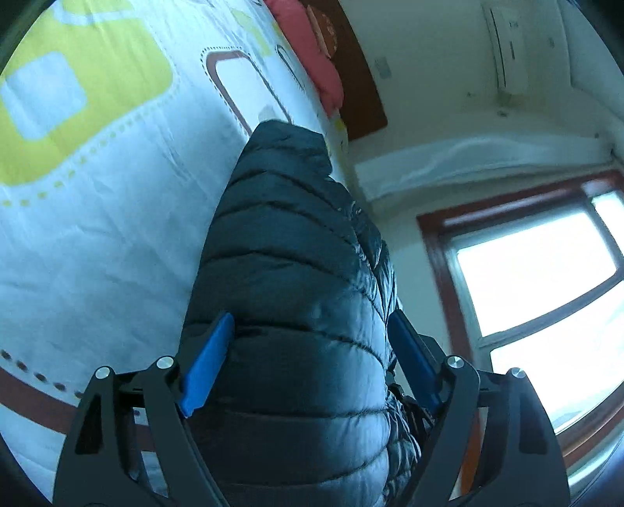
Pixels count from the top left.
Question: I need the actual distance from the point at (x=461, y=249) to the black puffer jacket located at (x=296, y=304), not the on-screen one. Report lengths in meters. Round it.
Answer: Roughly 1.14 m.

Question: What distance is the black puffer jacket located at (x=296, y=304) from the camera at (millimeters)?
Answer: Roughly 119 mm.

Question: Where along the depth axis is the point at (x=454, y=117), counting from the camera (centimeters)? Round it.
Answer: Roughly 142 cm.

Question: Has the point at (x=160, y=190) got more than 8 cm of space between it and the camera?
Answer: Yes.

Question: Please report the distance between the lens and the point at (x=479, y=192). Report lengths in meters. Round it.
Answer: Roughly 0.95 m.

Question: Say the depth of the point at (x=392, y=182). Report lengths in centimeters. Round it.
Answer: Roughly 90 cm.

